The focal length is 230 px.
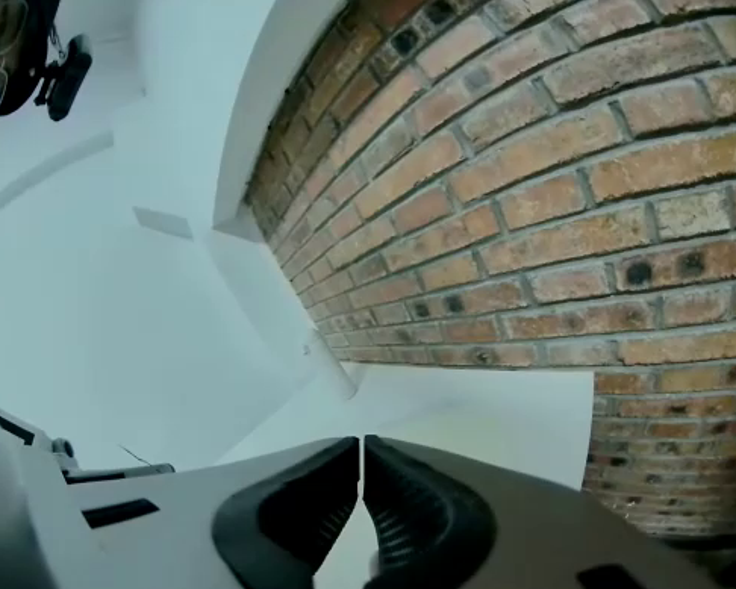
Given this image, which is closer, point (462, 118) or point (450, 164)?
point (462, 118)

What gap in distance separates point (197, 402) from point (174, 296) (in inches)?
15.58

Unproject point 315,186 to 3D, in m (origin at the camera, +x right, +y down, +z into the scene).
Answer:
(-0.126, -0.268, 0.539)

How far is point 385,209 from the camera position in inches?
17.37

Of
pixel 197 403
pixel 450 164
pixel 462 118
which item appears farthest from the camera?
pixel 197 403

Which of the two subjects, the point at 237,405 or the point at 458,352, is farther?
the point at 237,405

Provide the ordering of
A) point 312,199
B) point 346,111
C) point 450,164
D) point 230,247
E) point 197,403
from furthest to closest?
point 230,247, point 197,403, point 312,199, point 346,111, point 450,164

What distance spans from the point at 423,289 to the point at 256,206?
0.69m

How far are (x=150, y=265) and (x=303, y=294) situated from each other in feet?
1.98

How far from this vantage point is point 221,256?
0.76 m

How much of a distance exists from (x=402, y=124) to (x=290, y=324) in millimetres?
750

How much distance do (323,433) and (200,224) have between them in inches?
33.24

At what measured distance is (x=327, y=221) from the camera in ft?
1.86

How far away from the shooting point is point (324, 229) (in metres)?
0.59

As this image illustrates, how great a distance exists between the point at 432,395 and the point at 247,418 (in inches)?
26.66

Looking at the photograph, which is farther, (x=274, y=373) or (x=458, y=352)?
(x=274, y=373)

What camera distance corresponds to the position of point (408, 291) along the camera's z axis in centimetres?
49.7

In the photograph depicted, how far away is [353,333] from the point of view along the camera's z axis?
2.390ft

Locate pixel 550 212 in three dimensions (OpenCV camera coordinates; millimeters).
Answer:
(245, -115, 260)

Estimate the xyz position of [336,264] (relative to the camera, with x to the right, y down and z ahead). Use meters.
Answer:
(-0.084, -0.083, 0.620)

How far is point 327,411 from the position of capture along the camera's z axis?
0.59m

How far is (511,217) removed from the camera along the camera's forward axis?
30.0cm

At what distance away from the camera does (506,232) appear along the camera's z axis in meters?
0.31
